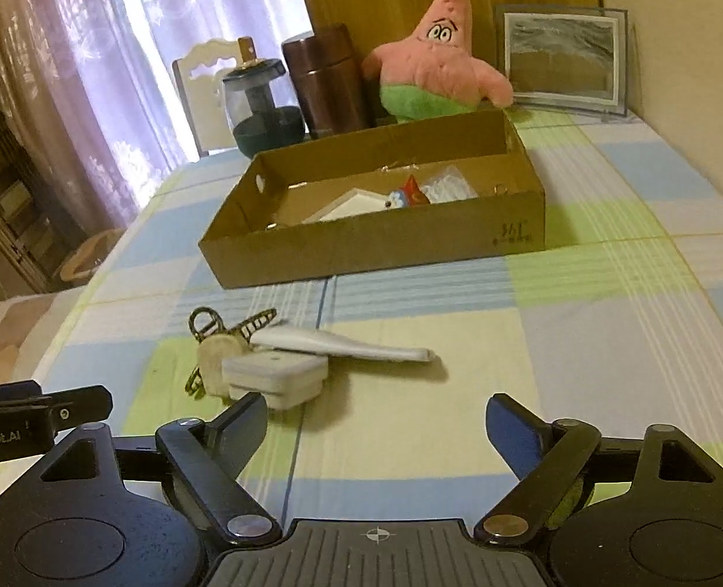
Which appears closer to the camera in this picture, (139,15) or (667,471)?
(667,471)

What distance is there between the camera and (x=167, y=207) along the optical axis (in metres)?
0.679

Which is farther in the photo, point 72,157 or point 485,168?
point 72,157

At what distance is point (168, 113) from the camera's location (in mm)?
1549

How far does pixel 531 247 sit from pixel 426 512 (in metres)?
0.256

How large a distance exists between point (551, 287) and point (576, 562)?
1.094ft

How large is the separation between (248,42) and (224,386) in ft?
3.961

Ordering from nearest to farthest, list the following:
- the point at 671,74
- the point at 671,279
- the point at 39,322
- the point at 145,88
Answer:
the point at 671,279 → the point at 671,74 → the point at 39,322 → the point at 145,88

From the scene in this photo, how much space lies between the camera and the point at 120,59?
1.389 metres

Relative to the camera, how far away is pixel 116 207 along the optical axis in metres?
1.897

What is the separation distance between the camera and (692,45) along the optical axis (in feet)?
1.143

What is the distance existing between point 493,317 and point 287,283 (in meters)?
0.212

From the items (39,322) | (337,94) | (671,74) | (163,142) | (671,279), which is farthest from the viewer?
(163,142)

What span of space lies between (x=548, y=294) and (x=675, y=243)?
0.155 m

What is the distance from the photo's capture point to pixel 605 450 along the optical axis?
0.078 metres

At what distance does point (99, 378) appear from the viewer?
0.400 metres

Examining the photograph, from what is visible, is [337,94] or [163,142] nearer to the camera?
[337,94]

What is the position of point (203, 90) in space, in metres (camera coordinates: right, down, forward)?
(-0.549, -0.696, 1.320)

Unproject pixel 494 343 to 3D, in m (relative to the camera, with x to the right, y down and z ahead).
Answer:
(0.101, 0.038, 0.322)

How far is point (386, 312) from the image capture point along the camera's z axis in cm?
37.7

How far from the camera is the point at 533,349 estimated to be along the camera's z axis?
30.8 cm

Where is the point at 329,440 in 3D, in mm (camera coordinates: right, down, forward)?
(-23, 104, 295)

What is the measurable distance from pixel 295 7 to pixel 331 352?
58.50 inches
